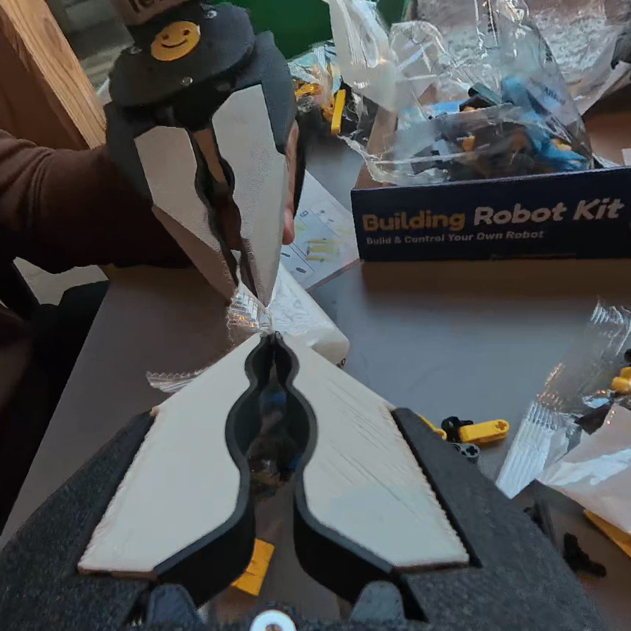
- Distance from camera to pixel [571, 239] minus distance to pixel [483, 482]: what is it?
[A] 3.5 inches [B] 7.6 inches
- [B] 7.6 inches
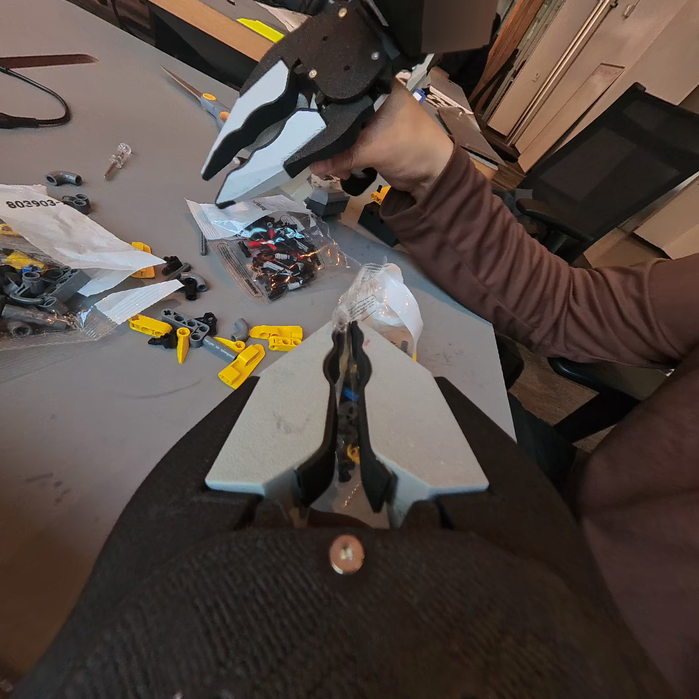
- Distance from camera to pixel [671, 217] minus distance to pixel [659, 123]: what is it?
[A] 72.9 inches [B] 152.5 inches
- [B] 152.5 inches
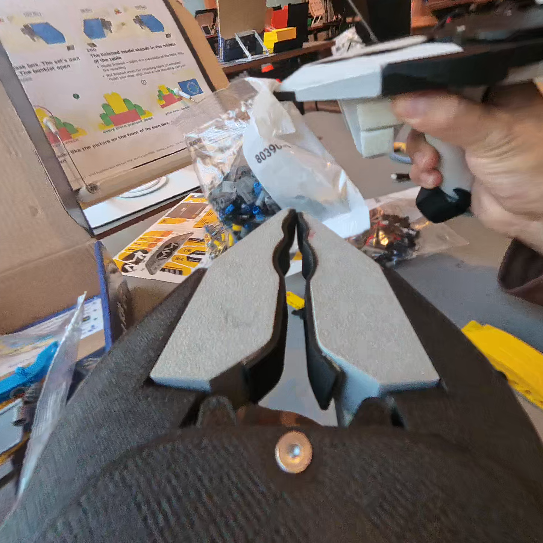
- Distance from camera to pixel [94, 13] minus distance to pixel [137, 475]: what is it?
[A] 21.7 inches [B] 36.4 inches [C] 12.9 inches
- [C] 12.9 inches
